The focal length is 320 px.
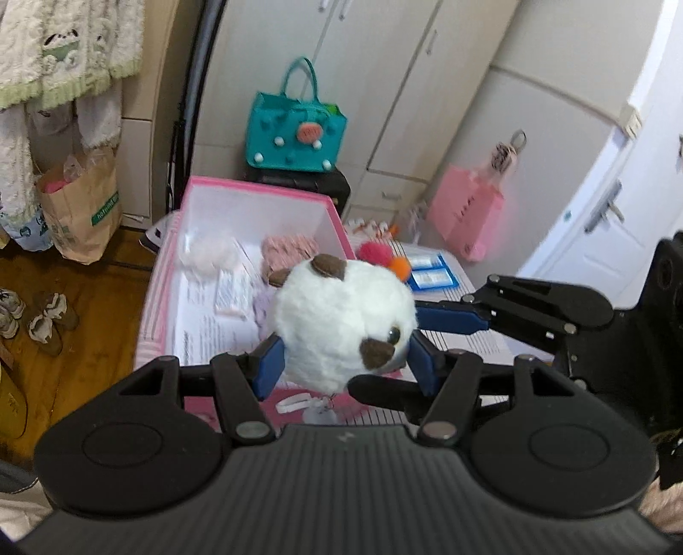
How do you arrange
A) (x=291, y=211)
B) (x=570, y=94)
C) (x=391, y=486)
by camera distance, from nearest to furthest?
(x=391, y=486) → (x=291, y=211) → (x=570, y=94)

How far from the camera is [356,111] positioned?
3.611 ft

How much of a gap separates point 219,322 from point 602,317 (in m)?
0.382

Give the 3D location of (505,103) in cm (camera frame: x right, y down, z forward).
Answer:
(65.0, -65.1, 105.4)

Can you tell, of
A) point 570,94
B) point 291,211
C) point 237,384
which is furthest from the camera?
point 570,94

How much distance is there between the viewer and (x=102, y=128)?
2.658 feet

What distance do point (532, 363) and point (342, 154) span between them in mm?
1226

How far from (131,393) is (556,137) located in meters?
1.178

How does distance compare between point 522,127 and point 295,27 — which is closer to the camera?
point 295,27

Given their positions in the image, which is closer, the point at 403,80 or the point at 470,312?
the point at 470,312

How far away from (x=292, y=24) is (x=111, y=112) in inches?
27.60

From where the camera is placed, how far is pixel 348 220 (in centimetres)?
148.3

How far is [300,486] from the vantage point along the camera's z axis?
4.4 cm

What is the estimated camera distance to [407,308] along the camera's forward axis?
0.513 feet

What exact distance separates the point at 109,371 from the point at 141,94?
978 millimetres

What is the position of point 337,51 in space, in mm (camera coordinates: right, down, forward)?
(-23, -723, 910)

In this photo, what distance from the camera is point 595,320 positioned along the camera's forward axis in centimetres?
14.1

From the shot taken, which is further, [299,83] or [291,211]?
[299,83]

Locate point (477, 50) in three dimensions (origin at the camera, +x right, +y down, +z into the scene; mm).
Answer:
(548, -877, 1011)

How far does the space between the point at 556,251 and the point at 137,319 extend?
1.509 m

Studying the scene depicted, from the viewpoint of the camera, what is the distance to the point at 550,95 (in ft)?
2.760

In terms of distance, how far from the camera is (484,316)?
165mm

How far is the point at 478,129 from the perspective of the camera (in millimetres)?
1192
